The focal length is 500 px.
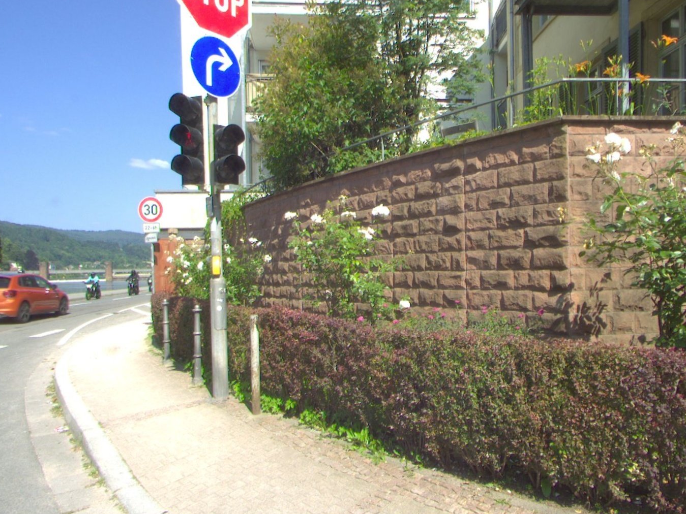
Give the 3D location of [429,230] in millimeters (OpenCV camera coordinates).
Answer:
(906, -267, 5183)

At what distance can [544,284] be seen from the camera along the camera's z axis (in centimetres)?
422

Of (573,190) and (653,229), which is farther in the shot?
(573,190)

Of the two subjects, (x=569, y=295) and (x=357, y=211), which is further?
(x=357, y=211)

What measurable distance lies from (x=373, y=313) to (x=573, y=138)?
8.05ft

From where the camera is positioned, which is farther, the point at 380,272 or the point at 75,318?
the point at 75,318

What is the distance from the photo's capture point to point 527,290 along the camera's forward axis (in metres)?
4.34

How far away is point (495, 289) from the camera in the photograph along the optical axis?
4.57m

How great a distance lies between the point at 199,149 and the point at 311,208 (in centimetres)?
228

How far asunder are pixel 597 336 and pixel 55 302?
57.2 ft

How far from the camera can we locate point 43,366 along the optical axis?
8.20 meters

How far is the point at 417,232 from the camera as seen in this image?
5.30 meters

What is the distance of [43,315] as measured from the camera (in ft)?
57.5

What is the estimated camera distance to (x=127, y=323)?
1402 cm

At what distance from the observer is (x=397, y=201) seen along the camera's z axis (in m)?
5.55

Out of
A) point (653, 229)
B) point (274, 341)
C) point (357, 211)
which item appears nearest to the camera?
point (653, 229)

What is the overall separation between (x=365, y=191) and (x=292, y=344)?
2.33 metres

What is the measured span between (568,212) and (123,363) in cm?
635

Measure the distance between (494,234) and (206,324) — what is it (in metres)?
3.51

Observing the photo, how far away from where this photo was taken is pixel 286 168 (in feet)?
25.7

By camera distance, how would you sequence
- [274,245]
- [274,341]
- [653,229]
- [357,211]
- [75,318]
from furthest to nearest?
[75,318]
[274,245]
[357,211]
[274,341]
[653,229]

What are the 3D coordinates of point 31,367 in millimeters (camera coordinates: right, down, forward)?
(-4984, 1710, 8146)

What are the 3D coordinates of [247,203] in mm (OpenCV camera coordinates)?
(-1894, -1026, 10059)
